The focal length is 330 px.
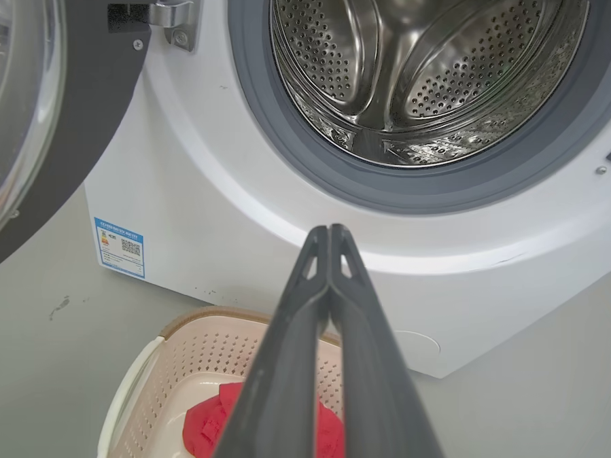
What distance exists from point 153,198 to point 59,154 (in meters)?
0.16

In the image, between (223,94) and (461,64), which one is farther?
(461,64)

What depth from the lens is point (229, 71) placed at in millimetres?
308

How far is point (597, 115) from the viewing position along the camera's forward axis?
0.26 m

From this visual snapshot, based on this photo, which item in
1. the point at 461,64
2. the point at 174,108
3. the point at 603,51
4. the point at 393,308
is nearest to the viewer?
the point at 603,51

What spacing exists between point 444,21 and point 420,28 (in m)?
0.04

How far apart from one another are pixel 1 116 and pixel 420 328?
0.49 metres

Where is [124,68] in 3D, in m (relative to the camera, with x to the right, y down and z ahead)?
(-0.134, -0.119, 0.253)

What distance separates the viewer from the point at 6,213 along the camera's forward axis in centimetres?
16.8

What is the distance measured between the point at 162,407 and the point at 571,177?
1.777ft

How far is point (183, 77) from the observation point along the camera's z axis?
0.32 metres

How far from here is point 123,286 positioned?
56.1cm

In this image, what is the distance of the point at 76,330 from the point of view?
1.644 feet

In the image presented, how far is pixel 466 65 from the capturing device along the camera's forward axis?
596 millimetres

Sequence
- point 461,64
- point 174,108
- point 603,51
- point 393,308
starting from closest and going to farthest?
point 603,51
point 174,108
point 393,308
point 461,64

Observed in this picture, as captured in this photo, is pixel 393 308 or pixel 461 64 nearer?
pixel 393 308

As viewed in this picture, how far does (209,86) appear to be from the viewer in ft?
1.05

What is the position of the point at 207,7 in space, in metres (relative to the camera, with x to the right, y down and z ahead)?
(-0.081, -0.184, 0.274)

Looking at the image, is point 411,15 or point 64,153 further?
point 411,15

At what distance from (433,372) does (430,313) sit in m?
0.18

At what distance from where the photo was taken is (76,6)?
20.0 cm

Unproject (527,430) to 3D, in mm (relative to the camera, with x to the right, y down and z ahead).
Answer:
(407, 373, 585)

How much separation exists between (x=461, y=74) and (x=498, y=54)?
71mm
